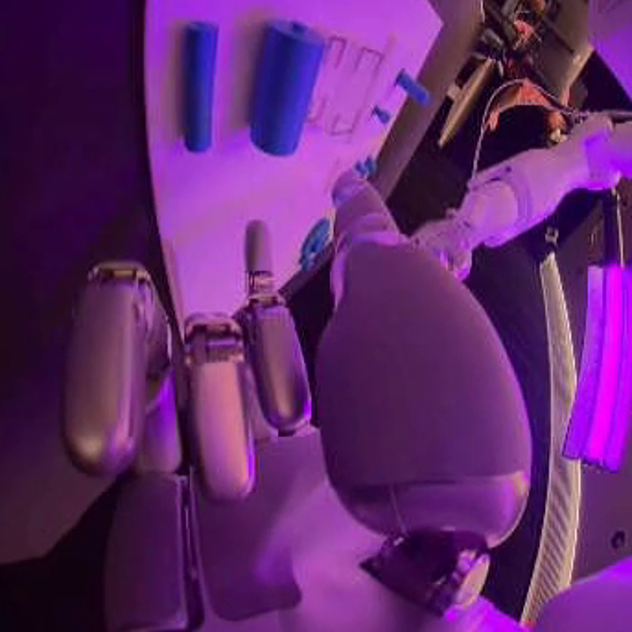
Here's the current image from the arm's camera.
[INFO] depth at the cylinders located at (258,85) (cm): 10.9
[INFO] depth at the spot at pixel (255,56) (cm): 10.2
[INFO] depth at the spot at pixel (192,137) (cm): 9.4
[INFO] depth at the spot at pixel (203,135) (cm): 9.6
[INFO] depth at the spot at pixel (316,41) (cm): 8.9
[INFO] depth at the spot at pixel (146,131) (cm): 8.5
